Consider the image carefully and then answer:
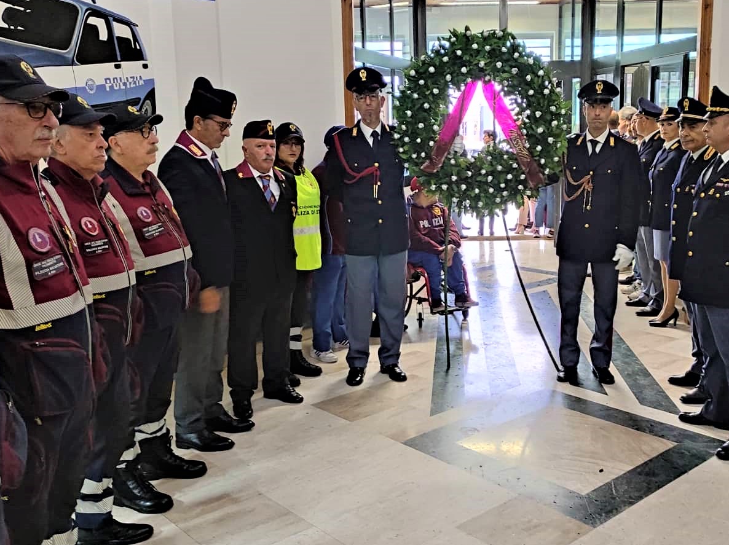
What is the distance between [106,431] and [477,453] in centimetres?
177

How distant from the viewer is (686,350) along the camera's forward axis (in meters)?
5.18

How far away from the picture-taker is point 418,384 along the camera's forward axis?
15.2 ft

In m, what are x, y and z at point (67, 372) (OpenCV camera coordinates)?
(-0.85, 0.29, 2.15)

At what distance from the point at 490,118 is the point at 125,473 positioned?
9.22 feet

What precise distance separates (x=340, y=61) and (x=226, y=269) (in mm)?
2922

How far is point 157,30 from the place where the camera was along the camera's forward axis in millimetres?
4567

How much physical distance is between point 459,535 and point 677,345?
127 inches

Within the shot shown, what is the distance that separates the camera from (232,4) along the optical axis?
200 inches

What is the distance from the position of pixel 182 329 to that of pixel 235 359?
59 cm

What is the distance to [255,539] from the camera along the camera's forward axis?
9.59 feet

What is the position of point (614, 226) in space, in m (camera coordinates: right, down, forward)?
(1.57, -0.29, 4.34)

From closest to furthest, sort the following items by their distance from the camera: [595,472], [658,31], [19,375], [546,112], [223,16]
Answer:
[19,375], [595,472], [546,112], [223,16], [658,31]

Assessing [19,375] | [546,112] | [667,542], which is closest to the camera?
[19,375]

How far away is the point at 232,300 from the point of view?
4.13 meters

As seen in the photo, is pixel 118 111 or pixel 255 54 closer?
pixel 118 111

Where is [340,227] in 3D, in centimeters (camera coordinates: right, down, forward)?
(-16, -32, 502)

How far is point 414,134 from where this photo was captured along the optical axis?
4.33m

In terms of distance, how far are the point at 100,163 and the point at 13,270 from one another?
0.67 meters

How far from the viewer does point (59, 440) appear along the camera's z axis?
2153 millimetres

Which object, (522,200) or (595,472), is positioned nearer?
(595,472)

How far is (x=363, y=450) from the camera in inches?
145

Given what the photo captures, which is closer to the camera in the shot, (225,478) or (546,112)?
(225,478)
